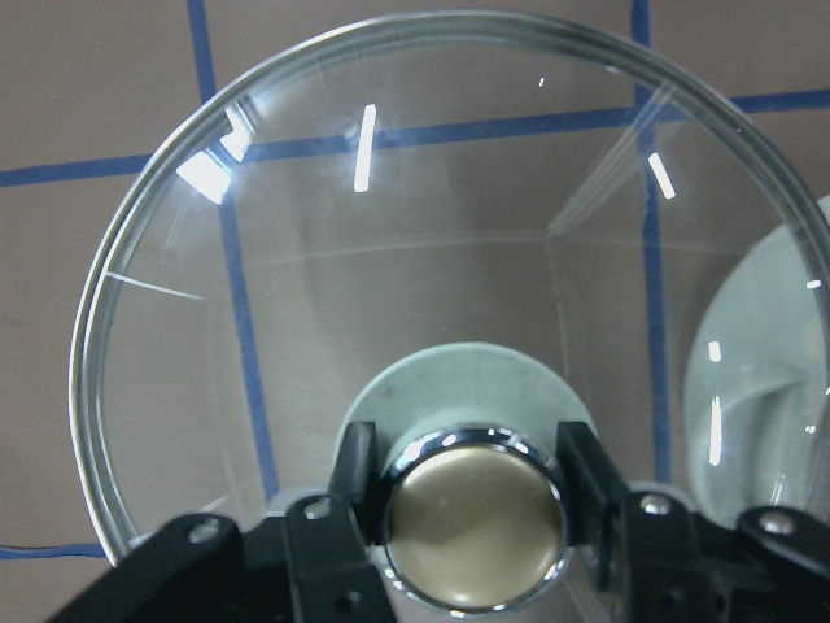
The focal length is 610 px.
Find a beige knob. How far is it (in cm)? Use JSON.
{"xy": [476, 513], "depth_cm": 12.4}
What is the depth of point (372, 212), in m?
0.349
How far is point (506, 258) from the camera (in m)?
0.351
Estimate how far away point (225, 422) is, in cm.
37.2
